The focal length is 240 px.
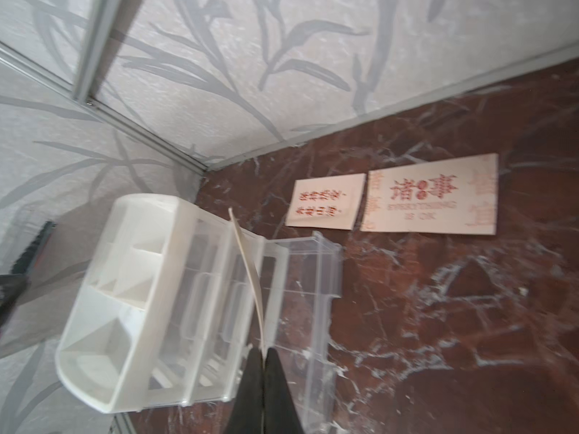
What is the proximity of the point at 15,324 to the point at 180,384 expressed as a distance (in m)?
0.579

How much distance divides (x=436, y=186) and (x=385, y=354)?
0.684 feet

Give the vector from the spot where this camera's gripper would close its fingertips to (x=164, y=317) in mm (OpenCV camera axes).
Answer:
(-139, 60, 180)

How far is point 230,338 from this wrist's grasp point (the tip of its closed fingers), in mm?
299

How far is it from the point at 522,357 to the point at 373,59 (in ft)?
1.235

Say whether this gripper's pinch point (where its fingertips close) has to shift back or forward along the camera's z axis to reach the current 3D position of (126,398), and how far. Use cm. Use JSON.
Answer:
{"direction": "forward", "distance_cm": 14.6}

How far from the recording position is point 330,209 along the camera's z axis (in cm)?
43.2

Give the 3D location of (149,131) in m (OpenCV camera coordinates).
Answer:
(-0.441, -0.251, 0.717)

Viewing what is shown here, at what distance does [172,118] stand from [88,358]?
1.782ft

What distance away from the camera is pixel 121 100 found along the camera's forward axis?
0.599 meters

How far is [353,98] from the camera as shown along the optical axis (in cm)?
45.7

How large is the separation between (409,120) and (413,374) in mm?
324

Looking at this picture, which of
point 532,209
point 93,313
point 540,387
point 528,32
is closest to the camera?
point 540,387

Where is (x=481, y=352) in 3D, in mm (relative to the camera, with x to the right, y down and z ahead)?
(185, 124, 263)

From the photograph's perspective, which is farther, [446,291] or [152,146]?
[152,146]

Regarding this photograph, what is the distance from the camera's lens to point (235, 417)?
61 mm

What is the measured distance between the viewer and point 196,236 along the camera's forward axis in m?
0.318

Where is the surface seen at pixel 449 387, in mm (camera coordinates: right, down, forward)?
(159, 161, 267)

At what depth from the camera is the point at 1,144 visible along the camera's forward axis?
0.498m

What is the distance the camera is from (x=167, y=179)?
2.590 ft

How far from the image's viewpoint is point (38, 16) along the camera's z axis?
406 millimetres

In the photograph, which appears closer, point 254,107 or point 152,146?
point 254,107

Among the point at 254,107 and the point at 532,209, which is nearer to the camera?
the point at 532,209

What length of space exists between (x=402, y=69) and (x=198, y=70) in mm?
364

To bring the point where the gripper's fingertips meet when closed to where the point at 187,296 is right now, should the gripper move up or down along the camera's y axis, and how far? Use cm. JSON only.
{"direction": "down", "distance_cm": 4.5}

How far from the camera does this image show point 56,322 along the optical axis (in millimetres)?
575

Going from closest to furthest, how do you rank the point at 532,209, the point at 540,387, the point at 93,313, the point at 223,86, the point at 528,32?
the point at 540,387 → the point at 532,209 → the point at 528,32 → the point at 93,313 → the point at 223,86
